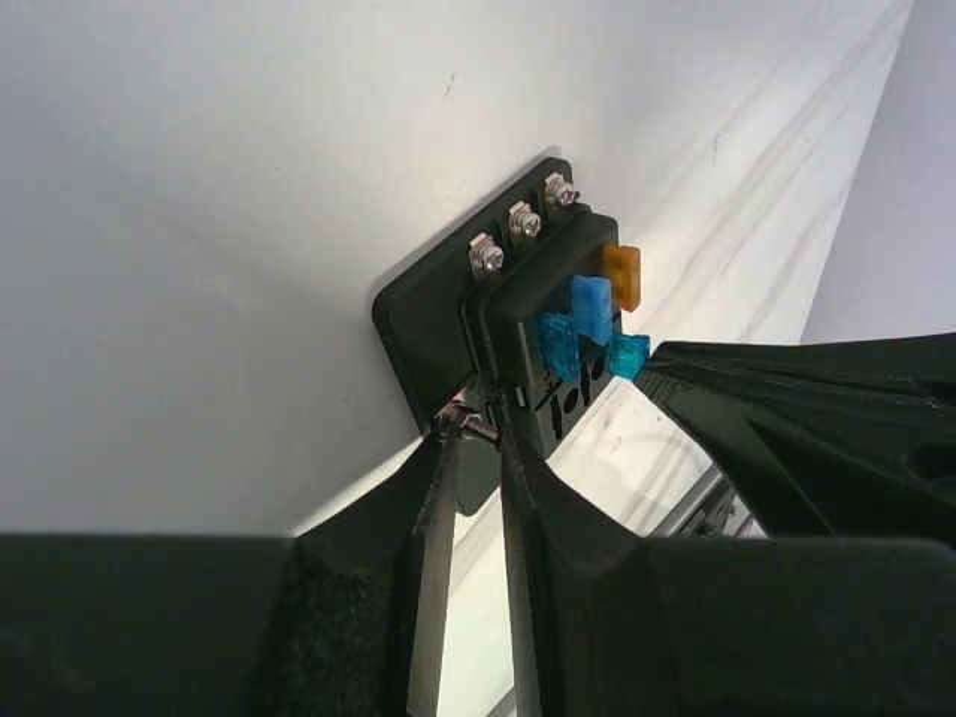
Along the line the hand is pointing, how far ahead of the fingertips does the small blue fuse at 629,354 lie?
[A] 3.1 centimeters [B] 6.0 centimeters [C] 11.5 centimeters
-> [A] 3.1 centimeters
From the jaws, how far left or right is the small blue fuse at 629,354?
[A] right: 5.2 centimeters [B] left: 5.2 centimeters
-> [A] right: 5.2 centimeters
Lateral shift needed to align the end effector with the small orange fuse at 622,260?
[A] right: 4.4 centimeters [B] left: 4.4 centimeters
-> [A] right: 4.4 centimeters
